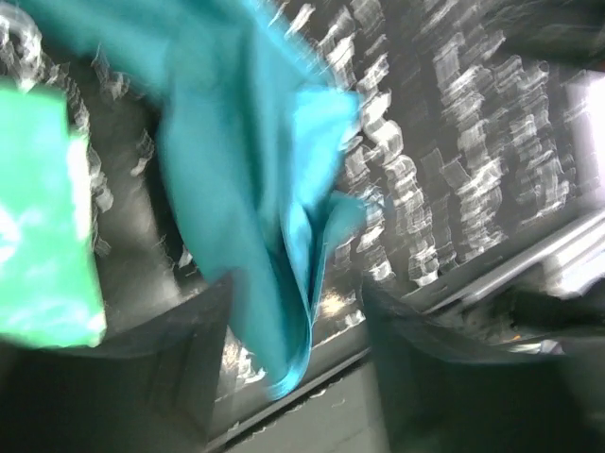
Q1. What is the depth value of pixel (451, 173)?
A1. 41.2 centimeters.

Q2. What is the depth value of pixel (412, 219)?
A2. 38.9 centimeters.

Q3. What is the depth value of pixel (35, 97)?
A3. 21.2 centimeters.

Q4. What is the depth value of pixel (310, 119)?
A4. 32.4 centimeters.

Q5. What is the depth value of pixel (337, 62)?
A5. 33.5 centimeters.

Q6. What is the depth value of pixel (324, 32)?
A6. 32.7 centimeters.

